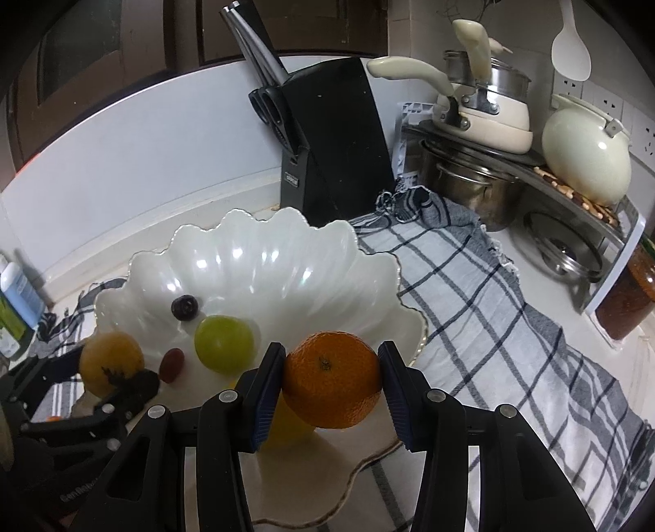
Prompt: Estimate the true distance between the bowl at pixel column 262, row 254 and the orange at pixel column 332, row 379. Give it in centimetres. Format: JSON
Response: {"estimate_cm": 19.0}

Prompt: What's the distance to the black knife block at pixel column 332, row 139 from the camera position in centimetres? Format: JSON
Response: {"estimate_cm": 26.5}

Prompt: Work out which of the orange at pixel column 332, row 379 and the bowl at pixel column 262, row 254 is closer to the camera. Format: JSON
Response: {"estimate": "orange"}

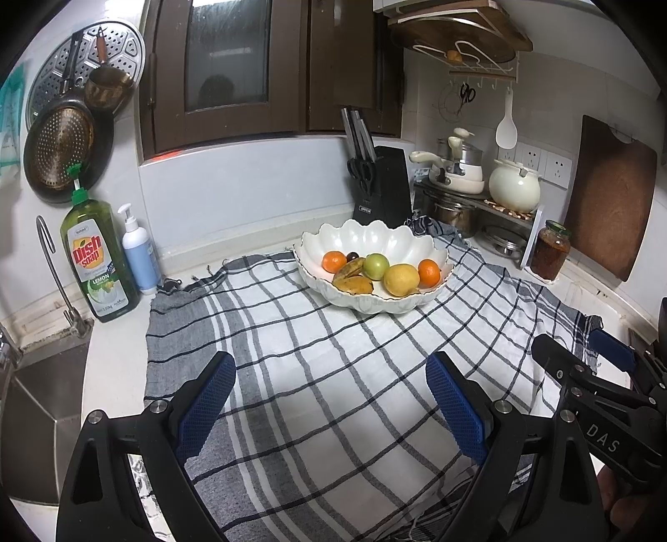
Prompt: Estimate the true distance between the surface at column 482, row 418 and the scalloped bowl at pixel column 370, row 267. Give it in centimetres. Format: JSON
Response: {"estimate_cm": 40.0}

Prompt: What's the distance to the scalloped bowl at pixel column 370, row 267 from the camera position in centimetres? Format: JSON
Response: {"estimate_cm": 45.5}

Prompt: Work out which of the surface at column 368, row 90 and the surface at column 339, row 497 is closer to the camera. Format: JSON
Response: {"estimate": "surface at column 339, row 497"}

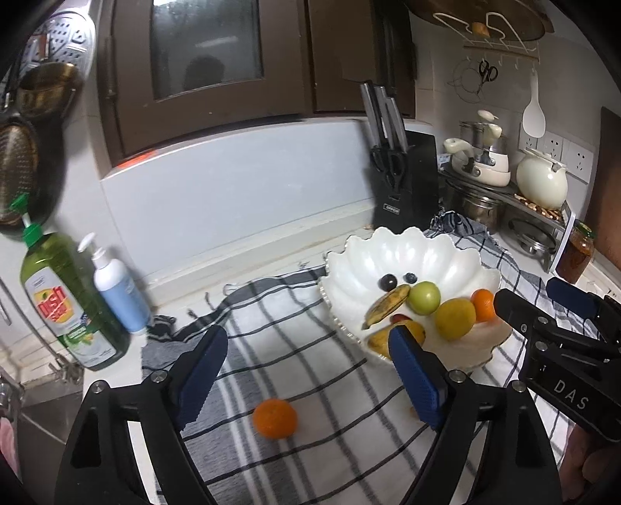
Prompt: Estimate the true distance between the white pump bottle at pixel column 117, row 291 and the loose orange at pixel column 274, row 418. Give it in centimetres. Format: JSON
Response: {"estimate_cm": 28.1}

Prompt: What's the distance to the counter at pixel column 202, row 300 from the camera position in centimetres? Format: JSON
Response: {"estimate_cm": 39.1}

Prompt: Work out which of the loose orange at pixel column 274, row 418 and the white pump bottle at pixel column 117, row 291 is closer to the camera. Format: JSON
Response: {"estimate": "loose orange"}

